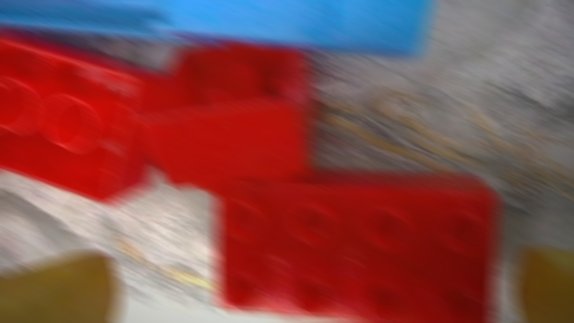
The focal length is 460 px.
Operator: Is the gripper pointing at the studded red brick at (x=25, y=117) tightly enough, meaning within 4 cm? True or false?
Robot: False
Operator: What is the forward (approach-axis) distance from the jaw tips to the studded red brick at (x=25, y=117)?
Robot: Looks like 3.2 cm.
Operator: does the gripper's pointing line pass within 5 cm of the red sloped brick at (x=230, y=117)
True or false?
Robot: True
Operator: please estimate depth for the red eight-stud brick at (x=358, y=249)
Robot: Roughly 10.2 cm.
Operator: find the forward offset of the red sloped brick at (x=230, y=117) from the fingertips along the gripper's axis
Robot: 1.1 cm along the approach axis.
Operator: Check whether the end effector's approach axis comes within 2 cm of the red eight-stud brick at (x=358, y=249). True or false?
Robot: True
